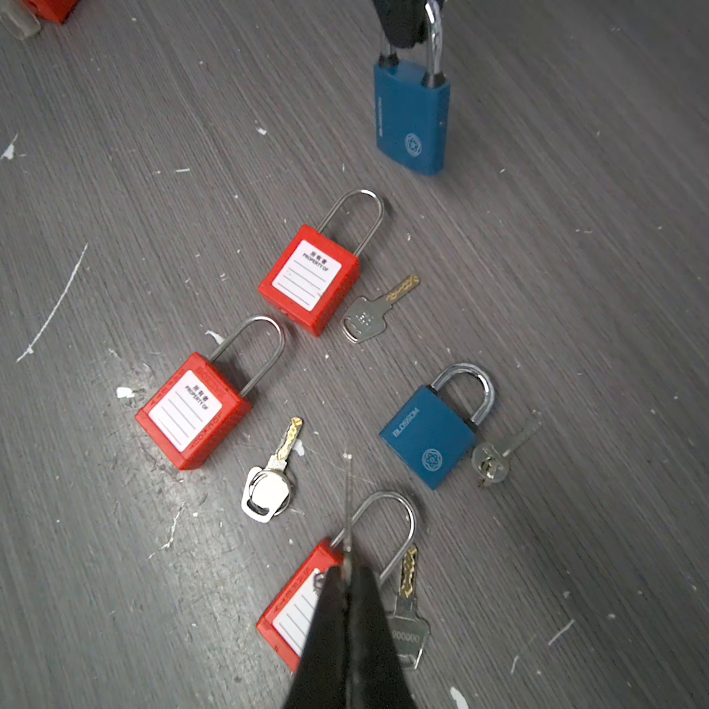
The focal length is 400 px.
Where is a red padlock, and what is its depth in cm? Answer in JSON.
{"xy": [309, 282], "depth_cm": 21.7}
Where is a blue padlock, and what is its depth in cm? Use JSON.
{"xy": [427, 434], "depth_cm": 20.0}
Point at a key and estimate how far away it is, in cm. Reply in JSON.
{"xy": [364, 318], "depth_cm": 22.9}
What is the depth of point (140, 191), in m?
0.262
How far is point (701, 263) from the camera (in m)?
0.223
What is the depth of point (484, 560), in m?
0.199
